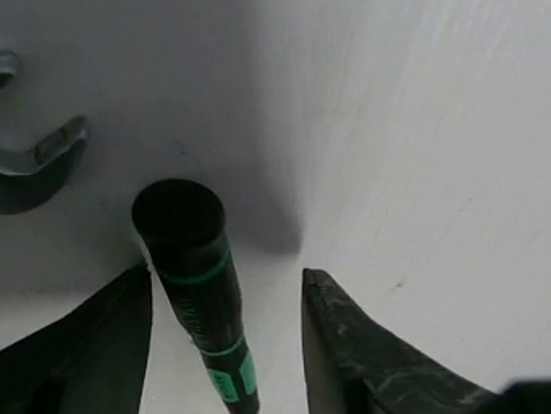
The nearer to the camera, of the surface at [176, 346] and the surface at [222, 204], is the surface at [222, 204].
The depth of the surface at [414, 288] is 19.0cm.
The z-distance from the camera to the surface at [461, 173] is 15.9cm.
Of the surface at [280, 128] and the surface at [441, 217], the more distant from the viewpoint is the surface at [441, 217].
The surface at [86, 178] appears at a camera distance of 12.3cm.
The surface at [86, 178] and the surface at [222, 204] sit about 2.8cm from each other.
